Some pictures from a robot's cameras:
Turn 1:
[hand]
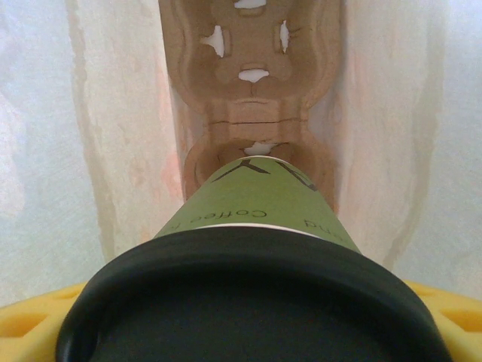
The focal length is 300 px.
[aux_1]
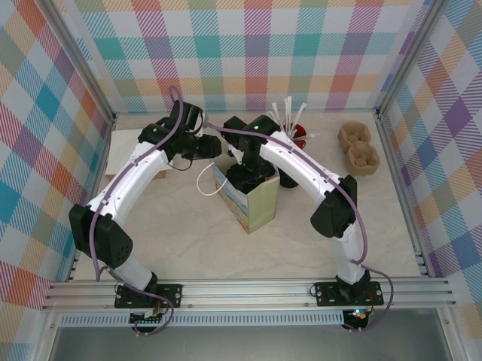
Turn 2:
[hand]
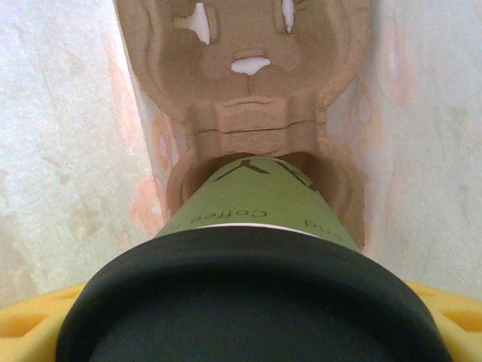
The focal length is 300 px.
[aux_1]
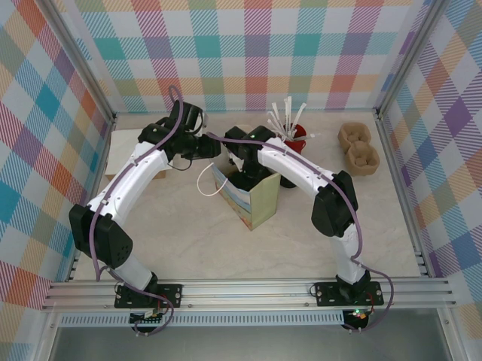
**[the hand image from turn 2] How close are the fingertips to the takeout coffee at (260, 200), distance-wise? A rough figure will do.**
3 cm

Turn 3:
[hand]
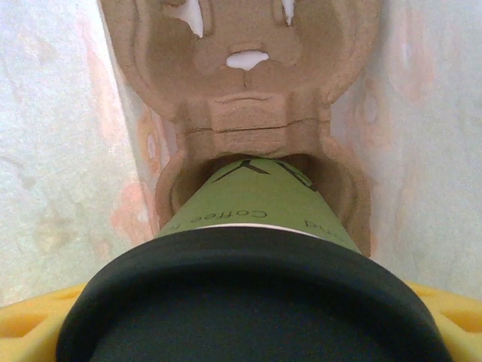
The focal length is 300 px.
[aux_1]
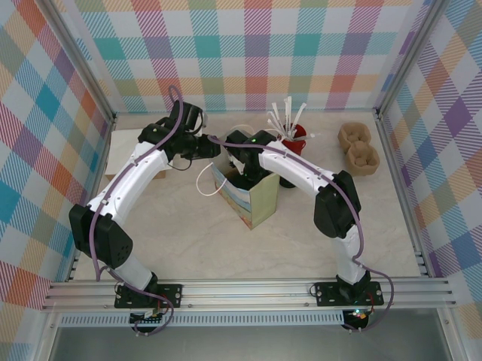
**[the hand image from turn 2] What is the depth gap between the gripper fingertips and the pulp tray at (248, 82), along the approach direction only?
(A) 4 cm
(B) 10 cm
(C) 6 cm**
B

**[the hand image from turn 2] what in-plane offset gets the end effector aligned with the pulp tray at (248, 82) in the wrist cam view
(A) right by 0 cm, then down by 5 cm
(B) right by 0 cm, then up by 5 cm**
B

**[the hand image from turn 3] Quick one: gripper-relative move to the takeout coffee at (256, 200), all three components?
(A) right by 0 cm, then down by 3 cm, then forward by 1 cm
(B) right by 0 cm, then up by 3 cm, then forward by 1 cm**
B

